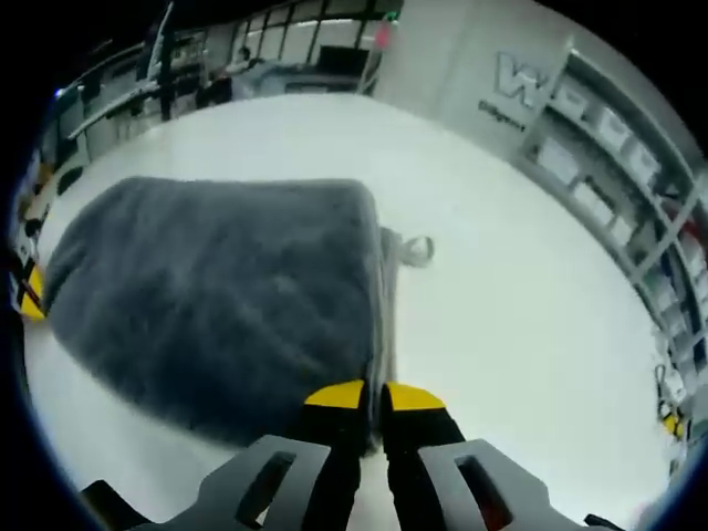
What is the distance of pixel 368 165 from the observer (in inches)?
11.96

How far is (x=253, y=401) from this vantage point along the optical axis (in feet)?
0.318

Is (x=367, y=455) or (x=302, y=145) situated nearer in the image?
(x=367, y=455)

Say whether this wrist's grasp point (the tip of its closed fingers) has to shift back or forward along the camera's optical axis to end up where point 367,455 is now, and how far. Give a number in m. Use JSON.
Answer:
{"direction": "back", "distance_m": 0.027}

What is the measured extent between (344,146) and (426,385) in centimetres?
34.9

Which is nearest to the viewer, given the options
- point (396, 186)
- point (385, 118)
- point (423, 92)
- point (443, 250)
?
point (443, 250)

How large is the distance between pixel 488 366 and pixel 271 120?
53.1cm

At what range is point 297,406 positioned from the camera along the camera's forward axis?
0.101 meters

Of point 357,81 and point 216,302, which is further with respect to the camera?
point 357,81

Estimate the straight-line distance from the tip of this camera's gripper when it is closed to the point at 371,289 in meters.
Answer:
0.051

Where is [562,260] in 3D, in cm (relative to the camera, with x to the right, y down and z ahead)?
(33.9, -2.6, 30.6)

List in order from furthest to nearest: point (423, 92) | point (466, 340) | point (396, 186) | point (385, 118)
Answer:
point (423, 92)
point (385, 118)
point (396, 186)
point (466, 340)

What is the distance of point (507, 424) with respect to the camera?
12.3cm

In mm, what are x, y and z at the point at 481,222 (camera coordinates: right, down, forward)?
(151, -70, 283)

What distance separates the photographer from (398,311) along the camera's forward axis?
165 mm

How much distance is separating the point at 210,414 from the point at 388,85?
10.491ft

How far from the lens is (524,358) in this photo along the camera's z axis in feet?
0.533

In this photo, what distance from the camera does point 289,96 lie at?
22.20 inches

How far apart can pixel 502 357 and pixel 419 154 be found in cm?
37.7

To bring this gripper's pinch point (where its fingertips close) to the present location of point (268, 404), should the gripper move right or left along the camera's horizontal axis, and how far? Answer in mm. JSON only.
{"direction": "left", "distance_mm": 62}

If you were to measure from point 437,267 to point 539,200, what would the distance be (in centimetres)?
52.4

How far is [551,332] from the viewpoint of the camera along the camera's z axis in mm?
191

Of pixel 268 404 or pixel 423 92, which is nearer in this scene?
pixel 268 404

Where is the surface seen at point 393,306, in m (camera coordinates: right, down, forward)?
(0.018, 0.023, 0.167)

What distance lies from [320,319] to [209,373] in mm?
72

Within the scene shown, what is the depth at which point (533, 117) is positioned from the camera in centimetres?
135.6

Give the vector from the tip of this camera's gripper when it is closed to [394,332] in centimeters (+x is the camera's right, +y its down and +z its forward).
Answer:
(0.6, -1.7, 2.6)
